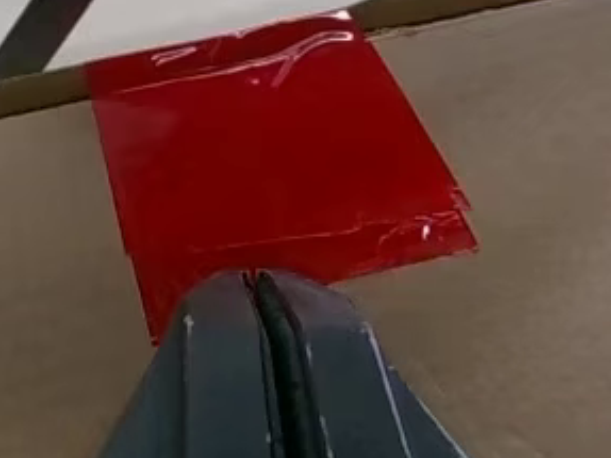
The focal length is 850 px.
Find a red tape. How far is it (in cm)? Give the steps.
Pixel: (269, 150)
Edges: (115, 204), (419, 118)
Size in the image = sqrt((419 - 115)^2 + (204 - 118)^2) = 316 px
True size ≈ 4.6 cm
Distance = focal length * true size / size in the image = 850 * 4.6 / 316 = 12.4 cm
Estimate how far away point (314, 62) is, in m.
0.131
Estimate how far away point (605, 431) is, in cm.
9.4
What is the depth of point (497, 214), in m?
0.113
